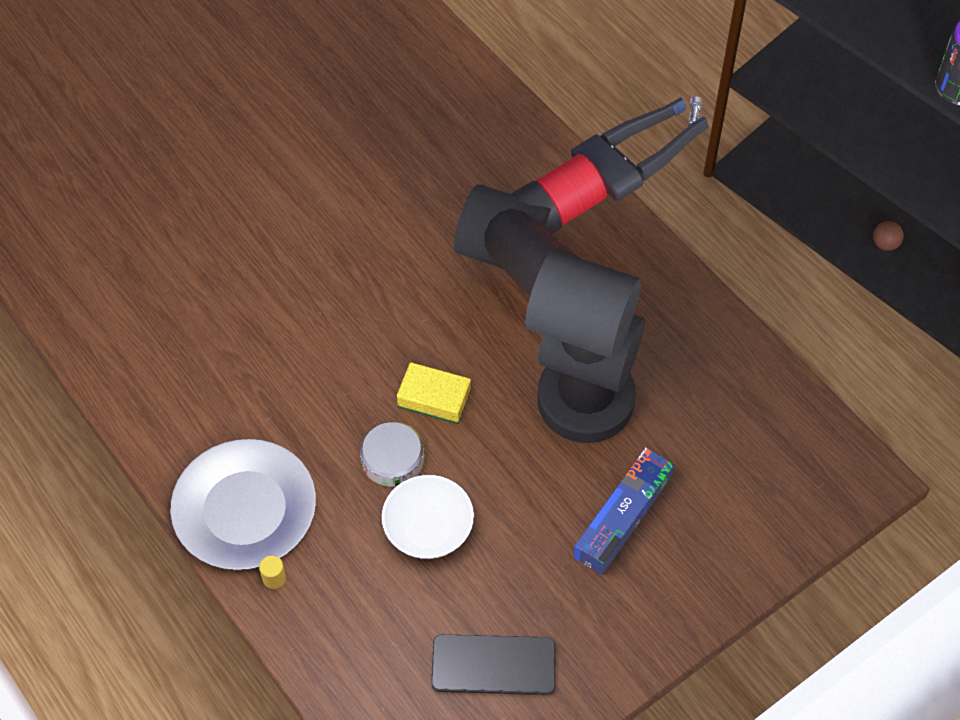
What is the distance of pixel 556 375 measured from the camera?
2276 millimetres

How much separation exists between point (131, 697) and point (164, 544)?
28.2cm

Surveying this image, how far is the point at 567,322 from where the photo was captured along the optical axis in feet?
6.405

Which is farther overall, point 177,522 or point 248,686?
point 248,686

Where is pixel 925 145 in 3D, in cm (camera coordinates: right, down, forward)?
(80.9, -38.9, 303.2)

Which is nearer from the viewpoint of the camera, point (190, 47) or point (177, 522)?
point (177, 522)

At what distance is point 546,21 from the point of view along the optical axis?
3.571m

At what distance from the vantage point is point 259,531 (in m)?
2.190

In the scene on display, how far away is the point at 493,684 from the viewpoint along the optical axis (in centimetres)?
207.6

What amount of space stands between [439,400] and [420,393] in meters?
0.028

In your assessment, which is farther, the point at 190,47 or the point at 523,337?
the point at 190,47

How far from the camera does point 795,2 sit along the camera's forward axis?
9.342 feet

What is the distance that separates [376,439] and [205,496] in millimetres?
239

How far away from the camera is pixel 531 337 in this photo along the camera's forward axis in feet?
7.708

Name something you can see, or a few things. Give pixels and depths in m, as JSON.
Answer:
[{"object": "box", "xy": [623, 511], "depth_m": 2.168}, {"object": "plate", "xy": [242, 503], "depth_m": 2.211}]

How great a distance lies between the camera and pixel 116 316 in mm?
2370

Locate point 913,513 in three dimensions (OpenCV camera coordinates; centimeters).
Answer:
(77.0, 27.3, 296.5)

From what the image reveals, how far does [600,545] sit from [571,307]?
14.24 inches
